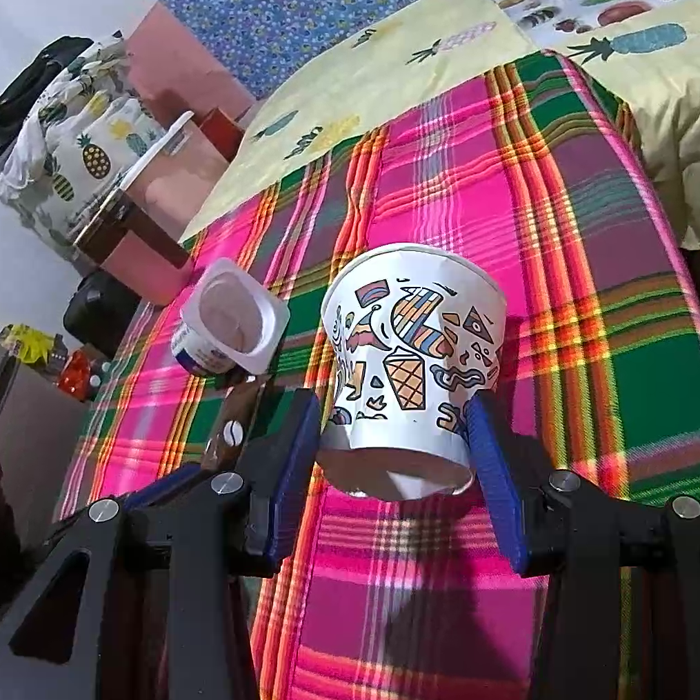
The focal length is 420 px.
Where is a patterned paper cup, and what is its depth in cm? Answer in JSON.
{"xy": [413, 363], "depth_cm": 11.9}
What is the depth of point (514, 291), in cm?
18.4
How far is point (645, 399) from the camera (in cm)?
12.2
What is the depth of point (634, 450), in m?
0.115
